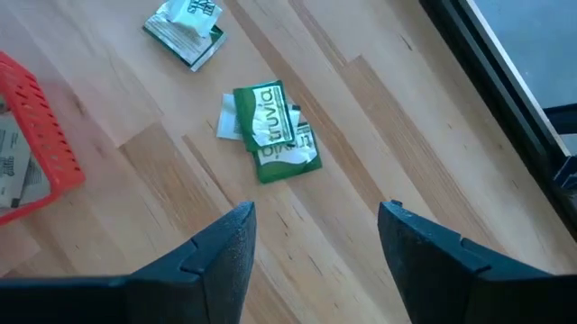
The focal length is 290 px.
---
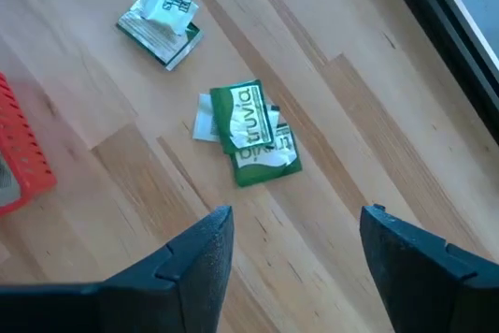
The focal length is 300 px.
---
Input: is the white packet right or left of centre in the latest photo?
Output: left
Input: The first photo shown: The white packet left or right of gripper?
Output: left
